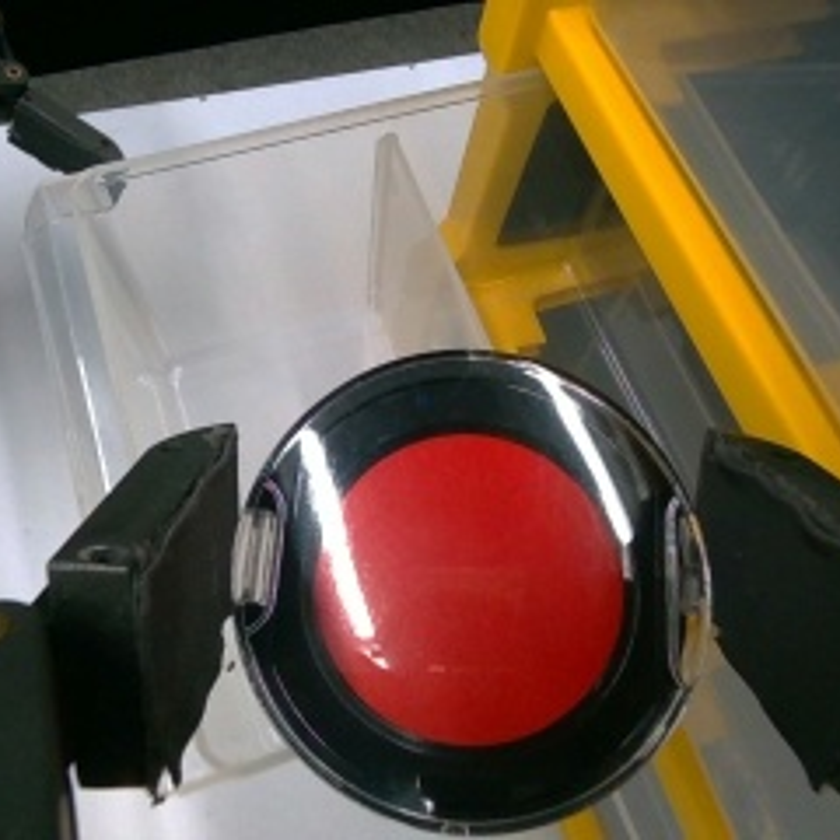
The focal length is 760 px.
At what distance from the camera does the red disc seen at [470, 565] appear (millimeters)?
84 millimeters, roughly.
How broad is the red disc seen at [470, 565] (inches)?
1.3 inches or so.
